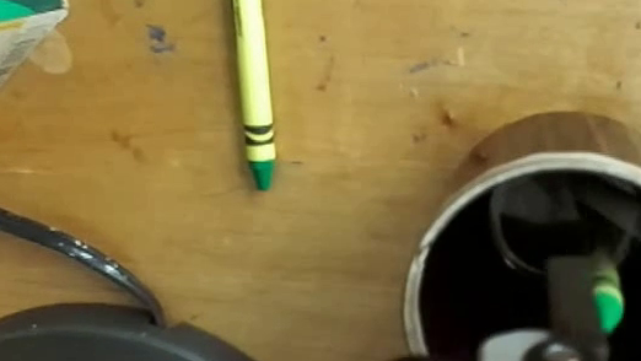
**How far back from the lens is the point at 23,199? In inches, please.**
12.5 inches

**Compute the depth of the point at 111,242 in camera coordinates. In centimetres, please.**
31.4 centimetres

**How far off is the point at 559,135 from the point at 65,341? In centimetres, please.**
17.5 centimetres

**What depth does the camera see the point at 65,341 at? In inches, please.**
11.9 inches

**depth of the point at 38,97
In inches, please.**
12.0 inches

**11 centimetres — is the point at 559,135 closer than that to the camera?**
no

